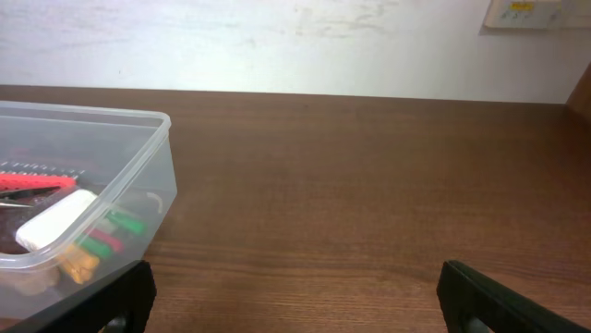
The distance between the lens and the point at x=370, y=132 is 19.5 in.
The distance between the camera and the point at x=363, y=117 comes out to 21.3 in.
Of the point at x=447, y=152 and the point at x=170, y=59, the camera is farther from the point at x=170, y=59.
